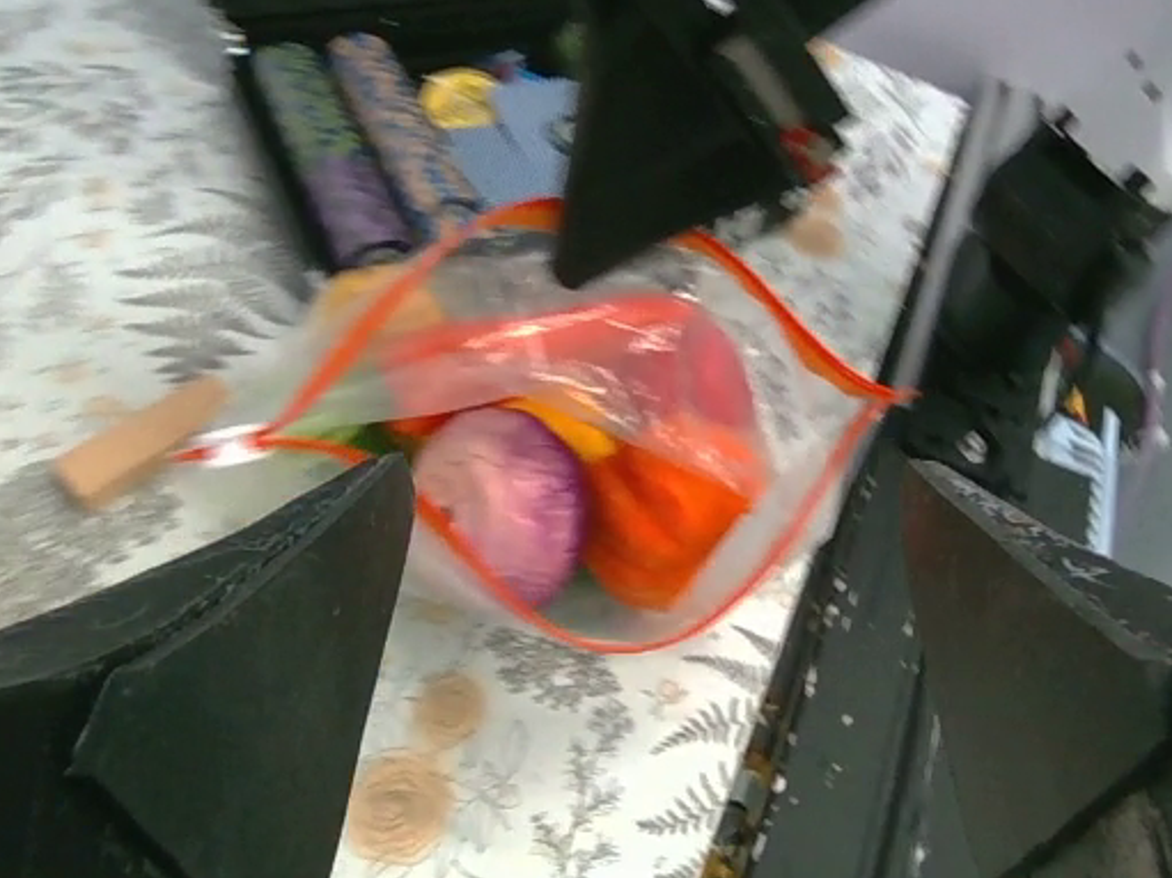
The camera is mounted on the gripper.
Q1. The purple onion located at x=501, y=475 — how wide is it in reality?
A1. 4.9 centimeters

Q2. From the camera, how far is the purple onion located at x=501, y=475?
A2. 34.1 centimeters

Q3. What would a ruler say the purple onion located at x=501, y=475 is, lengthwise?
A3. 6.8 centimeters

